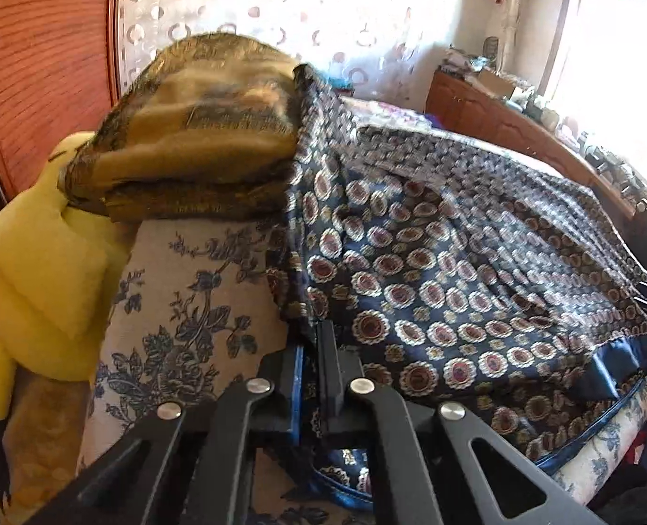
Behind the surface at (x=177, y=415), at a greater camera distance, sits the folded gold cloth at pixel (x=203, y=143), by 85 mm.
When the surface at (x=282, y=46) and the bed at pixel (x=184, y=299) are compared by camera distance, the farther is the surface at (x=282, y=46).
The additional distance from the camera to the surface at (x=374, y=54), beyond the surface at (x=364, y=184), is 1451 mm.
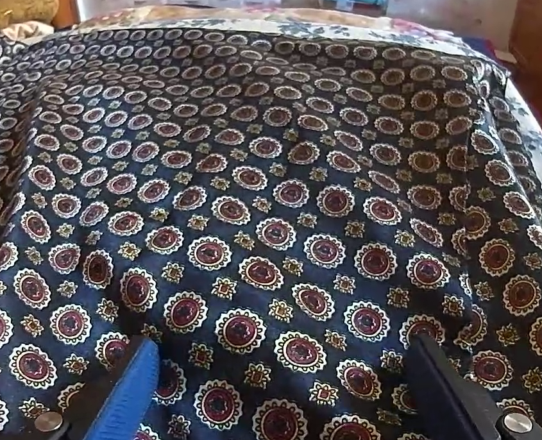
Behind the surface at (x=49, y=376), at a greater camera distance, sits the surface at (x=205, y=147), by 90 mm.
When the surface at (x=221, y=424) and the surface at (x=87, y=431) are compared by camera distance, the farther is the surface at (x=221, y=424).
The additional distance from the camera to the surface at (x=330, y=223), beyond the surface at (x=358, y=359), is 39 mm.
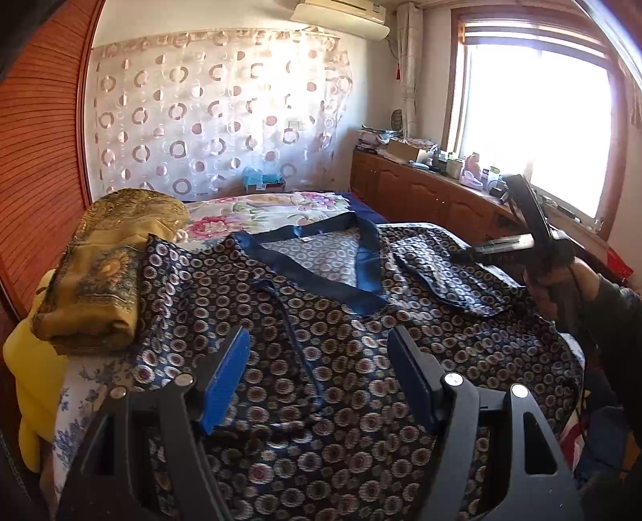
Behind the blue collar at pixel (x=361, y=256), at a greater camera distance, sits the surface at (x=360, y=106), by 1571 mm.
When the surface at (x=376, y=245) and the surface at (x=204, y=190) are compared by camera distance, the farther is the surface at (x=204, y=190).
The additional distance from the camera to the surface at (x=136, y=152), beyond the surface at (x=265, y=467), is 1274 mm.
